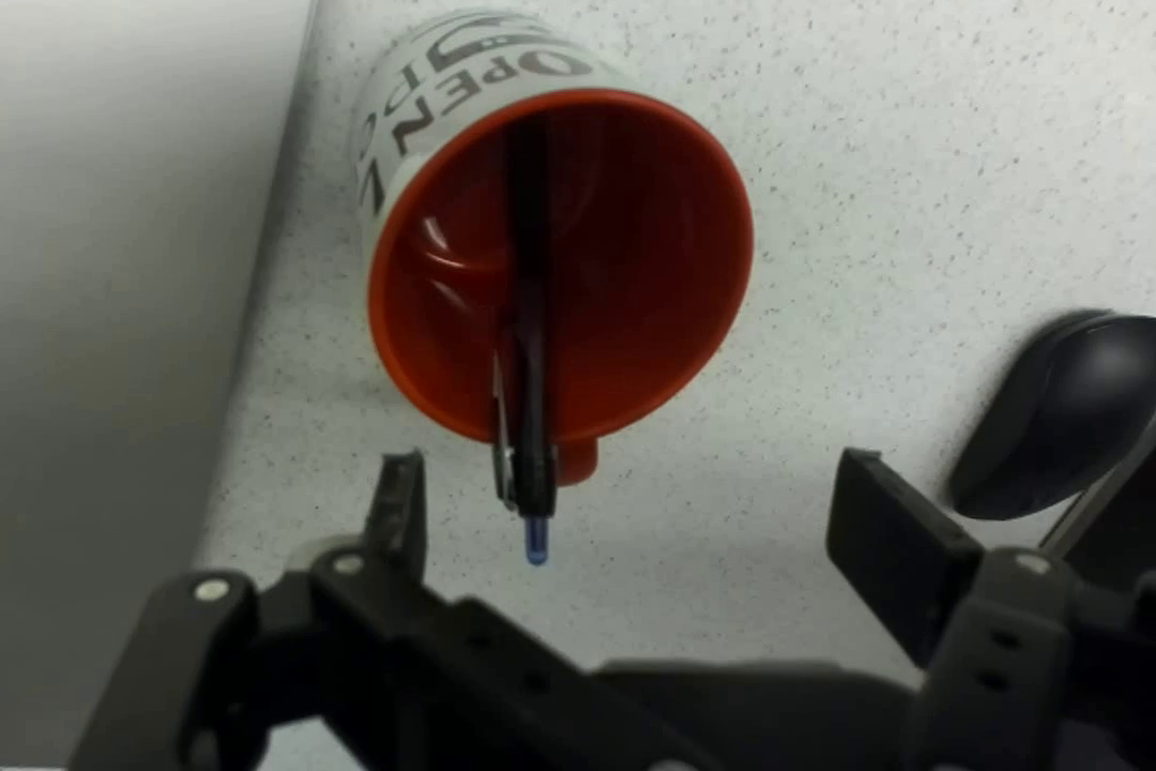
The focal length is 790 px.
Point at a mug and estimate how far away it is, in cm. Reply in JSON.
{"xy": [649, 212], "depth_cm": 22.2}
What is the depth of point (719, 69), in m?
0.24
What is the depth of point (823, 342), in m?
0.31
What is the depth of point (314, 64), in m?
0.23
